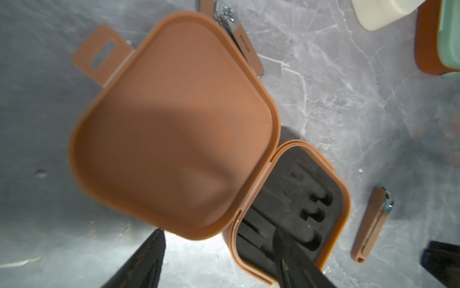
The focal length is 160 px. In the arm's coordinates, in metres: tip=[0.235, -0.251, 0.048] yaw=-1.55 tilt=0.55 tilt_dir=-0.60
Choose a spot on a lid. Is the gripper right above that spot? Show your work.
Lid: at (175, 138)
Spot straight below the gripper: (209, 214)
Error right in the image ≈ -0.025 m
Error up in the image ≈ 0.055 m
Image right, in the arm's axes = (cos(yaw), sin(yaw)) = (cos(-1.55), sin(-1.55)) = (0.021, -1.000)
Image up, in the arm's axes = (-sin(yaw), cos(yaw)) = (1.000, 0.021)
Move = error right · image right + error up · image up = -0.025 · (0.021, -1.000) + 0.055 · (1.000, 0.021) = (0.054, 0.026) m
Target = tip + move = (0.235, -0.251) + (0.054, 0.026) = (0.289, -0.225) m
Distance to move = √(0.054² + 0.026²) = 0.060 m
Lined up (within 0.02 m)? 0.060 ≥ 0.02, so no
